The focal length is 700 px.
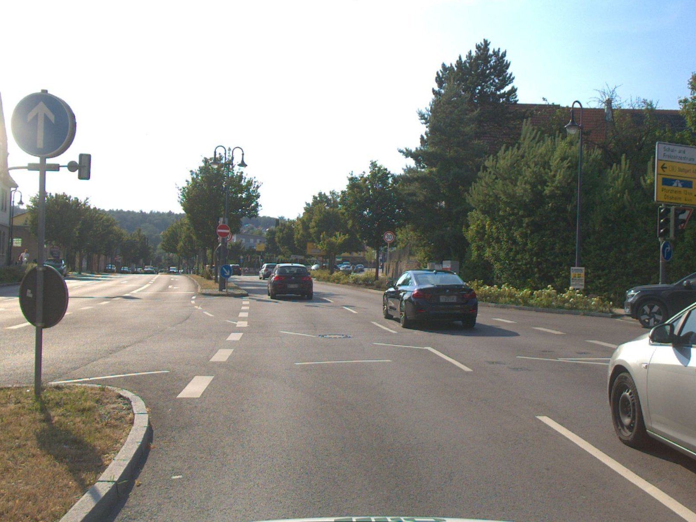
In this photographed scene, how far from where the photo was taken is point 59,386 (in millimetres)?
7628

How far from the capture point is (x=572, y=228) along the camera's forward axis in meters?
27.4

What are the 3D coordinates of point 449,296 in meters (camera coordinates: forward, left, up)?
(16.49, -2.39, -0.81)

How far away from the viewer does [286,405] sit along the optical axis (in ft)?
24.9

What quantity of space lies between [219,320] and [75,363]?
789 cm

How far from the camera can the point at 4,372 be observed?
31.2ft

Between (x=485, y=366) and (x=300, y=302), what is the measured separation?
670 inches

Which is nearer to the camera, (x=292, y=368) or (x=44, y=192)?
(x=292, y=368)

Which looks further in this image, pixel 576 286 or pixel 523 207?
pixel 523 207

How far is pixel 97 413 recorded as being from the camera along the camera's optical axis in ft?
21.6

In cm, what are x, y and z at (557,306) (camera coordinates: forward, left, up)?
(2392, -714, -147)

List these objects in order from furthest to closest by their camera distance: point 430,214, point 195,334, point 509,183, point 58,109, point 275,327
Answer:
1. point 430,214
2. point 509,183
3. point 275,327
4. point 195,334
5. point 58,109

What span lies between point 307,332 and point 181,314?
5.49 meters

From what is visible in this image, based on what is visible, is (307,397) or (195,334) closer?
(307,397)

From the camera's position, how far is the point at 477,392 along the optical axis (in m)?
8.42

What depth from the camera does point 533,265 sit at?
2939 cm

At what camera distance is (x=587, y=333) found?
623 inches

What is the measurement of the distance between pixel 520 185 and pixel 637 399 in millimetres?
22881

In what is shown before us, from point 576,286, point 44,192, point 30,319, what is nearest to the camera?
point 30,319

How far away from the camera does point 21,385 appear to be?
8548 mm

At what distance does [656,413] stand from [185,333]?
11.0 meters

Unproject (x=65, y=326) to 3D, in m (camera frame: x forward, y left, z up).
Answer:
(16.09, 6.45, -1.42)

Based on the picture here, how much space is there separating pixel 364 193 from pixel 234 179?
8.68 m
